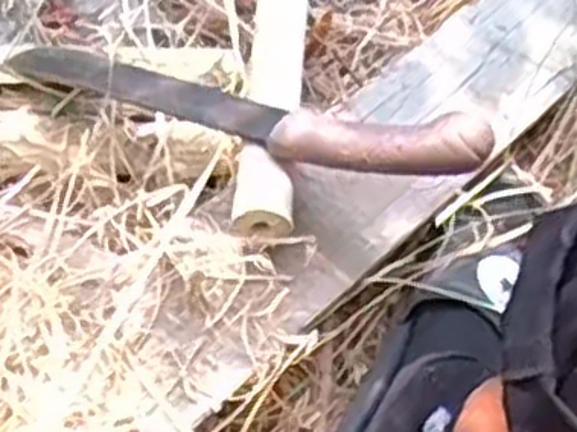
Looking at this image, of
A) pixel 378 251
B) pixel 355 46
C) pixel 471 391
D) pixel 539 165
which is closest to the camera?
pixel 471 391

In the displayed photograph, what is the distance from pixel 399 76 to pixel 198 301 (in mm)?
239

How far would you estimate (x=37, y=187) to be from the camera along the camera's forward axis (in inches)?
30.23

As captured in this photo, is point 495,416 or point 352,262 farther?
point 352,262

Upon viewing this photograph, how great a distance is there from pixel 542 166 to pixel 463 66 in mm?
104

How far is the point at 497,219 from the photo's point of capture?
0.725 m

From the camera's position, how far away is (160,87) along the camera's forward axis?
0.712 m

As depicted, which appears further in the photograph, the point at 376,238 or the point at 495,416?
the point at 376,238

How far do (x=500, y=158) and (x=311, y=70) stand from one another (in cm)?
19.3

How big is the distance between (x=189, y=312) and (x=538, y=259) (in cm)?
20.7

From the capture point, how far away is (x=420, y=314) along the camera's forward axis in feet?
2.312

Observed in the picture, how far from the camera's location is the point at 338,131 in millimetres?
610

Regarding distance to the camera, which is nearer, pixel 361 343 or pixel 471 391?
pixel 471 391

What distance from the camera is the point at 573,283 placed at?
556 millimetres

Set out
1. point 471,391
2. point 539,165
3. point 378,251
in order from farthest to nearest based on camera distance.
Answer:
point 539,165 > point 378,251 > point 471,391

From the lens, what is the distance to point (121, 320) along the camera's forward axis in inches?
23.80

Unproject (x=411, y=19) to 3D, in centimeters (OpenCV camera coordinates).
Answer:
(10.8, -17.4, 90.9)

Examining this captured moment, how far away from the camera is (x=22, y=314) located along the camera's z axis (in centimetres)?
57.8

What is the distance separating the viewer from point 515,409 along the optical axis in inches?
21.85

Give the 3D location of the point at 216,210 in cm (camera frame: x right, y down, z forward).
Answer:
(-4.6, -0.3, 65.0)

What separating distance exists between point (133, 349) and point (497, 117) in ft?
1.065

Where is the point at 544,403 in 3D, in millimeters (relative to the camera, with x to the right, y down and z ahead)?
(132, 98, 538)

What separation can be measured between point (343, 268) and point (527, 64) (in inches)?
8.93
